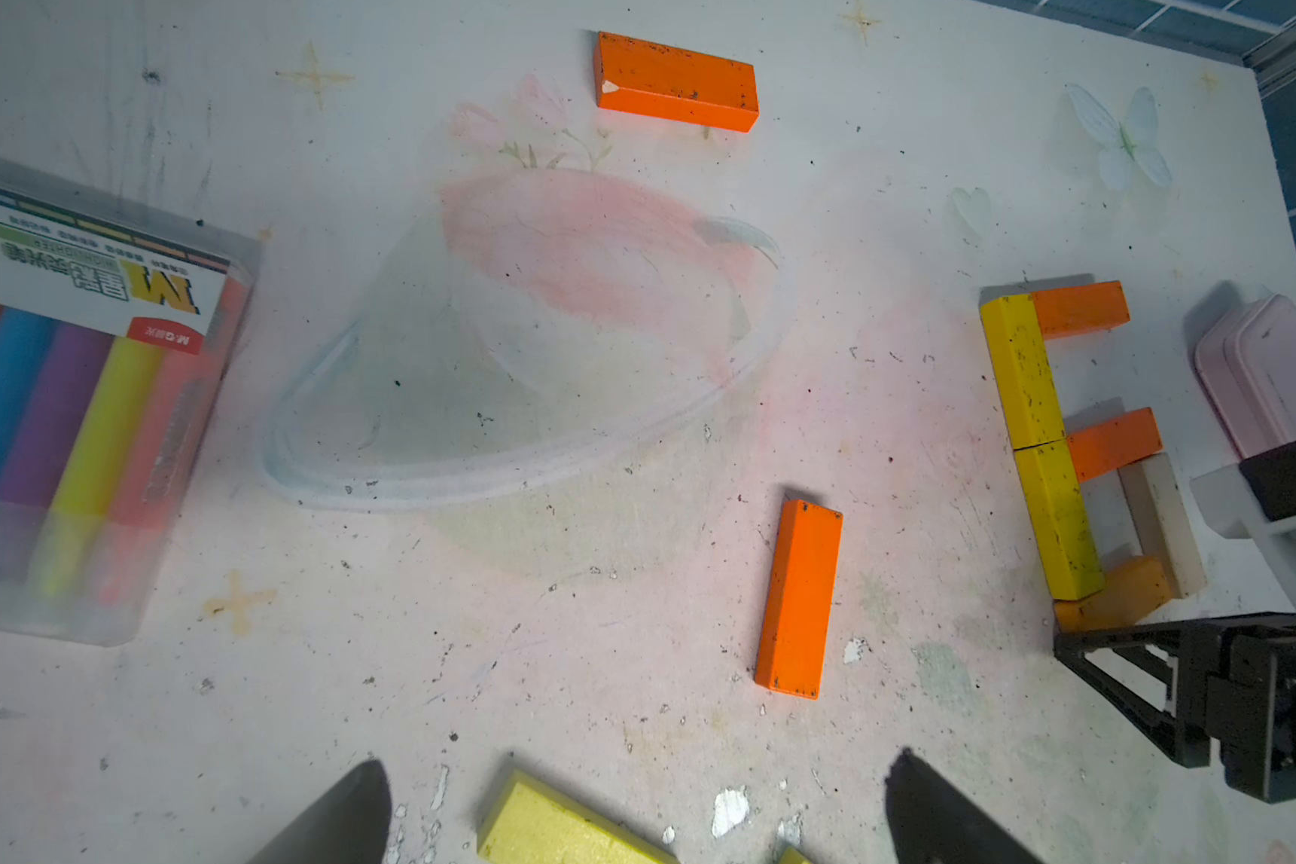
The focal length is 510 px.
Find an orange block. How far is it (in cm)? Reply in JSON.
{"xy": [660, 81], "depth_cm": 26.4}
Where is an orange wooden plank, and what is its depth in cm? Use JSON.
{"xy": [1117, 442], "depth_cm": 32.7}
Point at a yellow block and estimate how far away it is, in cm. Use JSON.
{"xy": [1011, 323], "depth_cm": 31.3}
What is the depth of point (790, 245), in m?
0.291
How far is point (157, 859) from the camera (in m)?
0.183
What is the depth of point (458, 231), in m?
0.239
